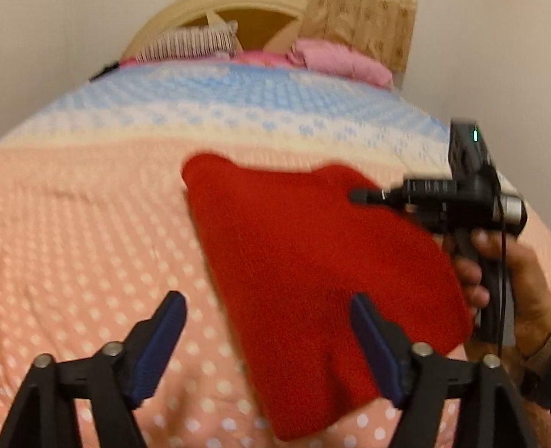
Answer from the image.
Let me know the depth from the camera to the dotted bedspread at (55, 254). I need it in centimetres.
That's 20.1 cm.
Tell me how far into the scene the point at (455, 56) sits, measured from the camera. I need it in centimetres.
It's about 150.8 cm away.
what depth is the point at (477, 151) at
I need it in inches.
Around 7.5 in.
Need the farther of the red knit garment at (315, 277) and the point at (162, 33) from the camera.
Looks like the point at (162, 33).
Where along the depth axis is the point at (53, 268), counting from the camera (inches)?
It's 7.4 in away.
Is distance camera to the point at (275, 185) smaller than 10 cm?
No.
